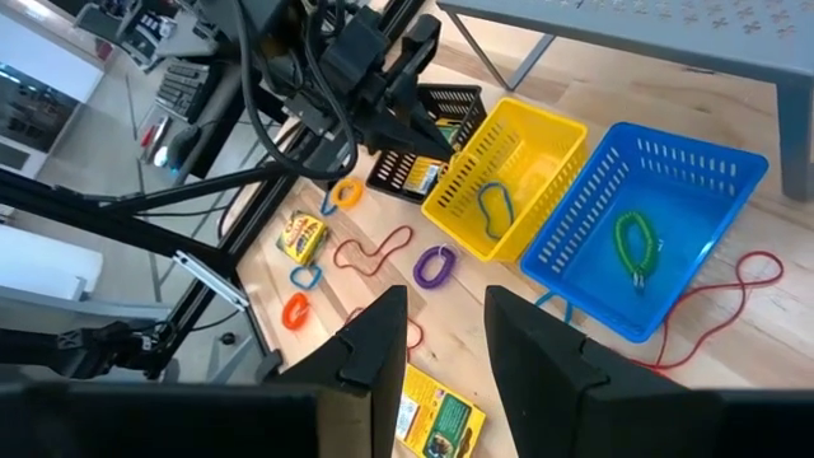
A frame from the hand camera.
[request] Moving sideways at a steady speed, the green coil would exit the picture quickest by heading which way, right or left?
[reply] Right.
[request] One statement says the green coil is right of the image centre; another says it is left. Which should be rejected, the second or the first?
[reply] The second.
